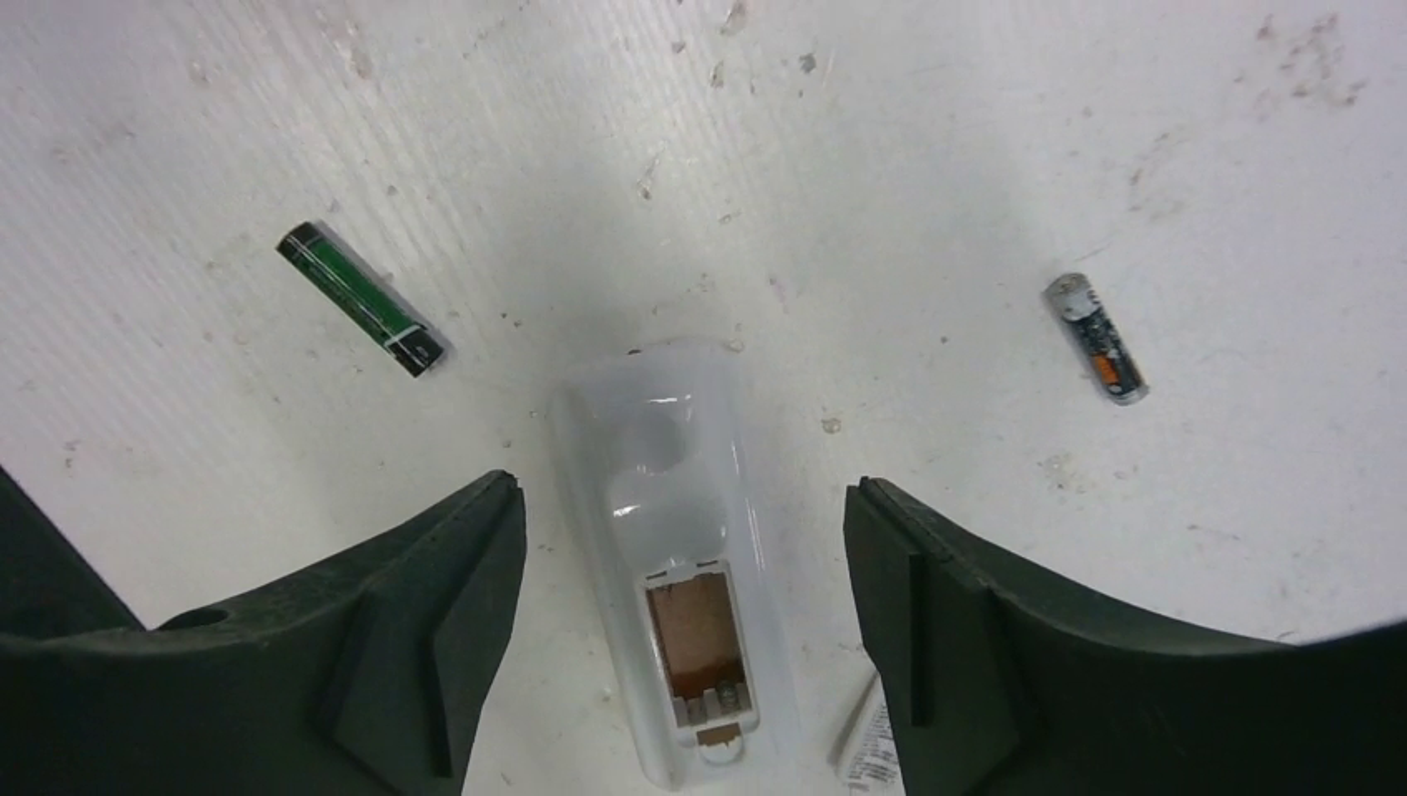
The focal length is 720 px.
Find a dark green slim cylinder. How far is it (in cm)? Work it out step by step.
Location: (314, 256)
Edge pixels: (290, 233), (432, 363)
Size in the image = √((432 - 290)² + (363 - 233)²) = 193 px
Actual size ≈ 4.2 cm
Distance = focal length · actual size / size in the image = 720 · 4.2 / 193 = 15.7 cm
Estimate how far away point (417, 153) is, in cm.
16.8
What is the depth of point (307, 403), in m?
0.182
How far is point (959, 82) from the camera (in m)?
0.180
